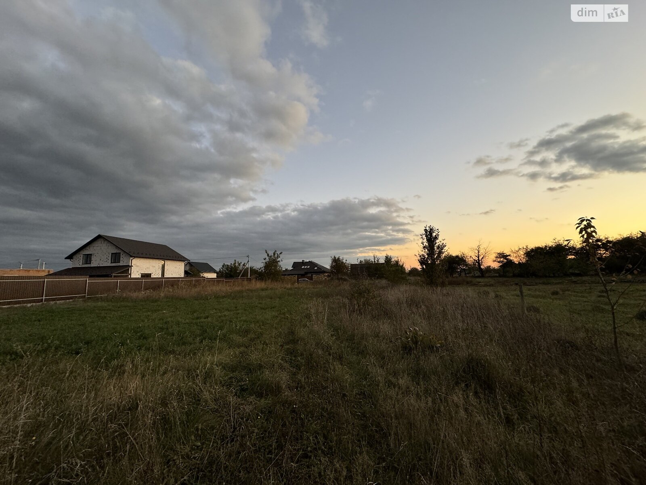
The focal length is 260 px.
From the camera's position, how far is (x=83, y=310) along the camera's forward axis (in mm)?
12633

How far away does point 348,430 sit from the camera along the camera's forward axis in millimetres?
3049

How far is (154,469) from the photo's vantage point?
7.60 ft

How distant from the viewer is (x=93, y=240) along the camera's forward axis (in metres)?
35.5

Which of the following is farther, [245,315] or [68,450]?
[245,315]

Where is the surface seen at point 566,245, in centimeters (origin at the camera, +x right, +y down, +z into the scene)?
(436, 5, 458)

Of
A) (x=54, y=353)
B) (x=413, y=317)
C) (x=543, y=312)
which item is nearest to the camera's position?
(x=54, y=353)

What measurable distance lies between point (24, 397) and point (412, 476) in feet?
14.4

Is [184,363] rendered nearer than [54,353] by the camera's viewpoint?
Yes

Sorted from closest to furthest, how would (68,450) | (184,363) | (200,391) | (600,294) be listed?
1. (68,450)
2. (200,391)
3. (184,363)
4. (600,294)

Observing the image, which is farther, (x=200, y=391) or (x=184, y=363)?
(x=184, y=363)

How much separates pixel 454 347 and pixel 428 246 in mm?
11793

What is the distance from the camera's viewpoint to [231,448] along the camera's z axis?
8.96 ft

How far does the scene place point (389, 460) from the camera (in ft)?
8.80

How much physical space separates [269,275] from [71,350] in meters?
29.6

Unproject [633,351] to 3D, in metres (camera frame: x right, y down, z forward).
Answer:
(5.96, 2.10, 4.91)

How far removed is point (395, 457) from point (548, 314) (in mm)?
9010

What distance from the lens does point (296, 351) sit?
5703 mm

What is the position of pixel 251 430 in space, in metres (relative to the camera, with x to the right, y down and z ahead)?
(-0.84, 2.20, 3.00)

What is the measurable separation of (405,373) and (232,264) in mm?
46695

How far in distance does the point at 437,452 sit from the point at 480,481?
1.30 feet

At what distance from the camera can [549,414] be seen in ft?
10.5

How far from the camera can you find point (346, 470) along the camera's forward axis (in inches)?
98.5
